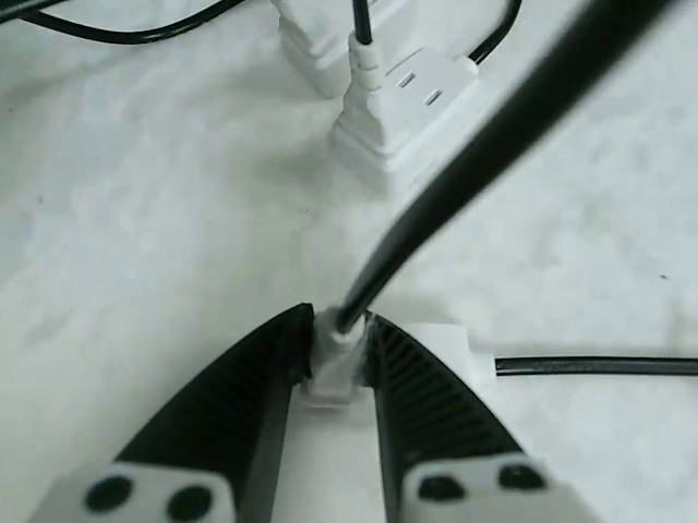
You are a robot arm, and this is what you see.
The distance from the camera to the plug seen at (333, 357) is 0.124 m.
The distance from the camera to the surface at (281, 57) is 0.200 m.
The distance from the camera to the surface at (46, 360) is 0.167 m.
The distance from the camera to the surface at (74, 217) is 0.185 m.
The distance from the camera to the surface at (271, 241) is 0.173 m.
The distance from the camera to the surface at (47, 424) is 0.159 m.
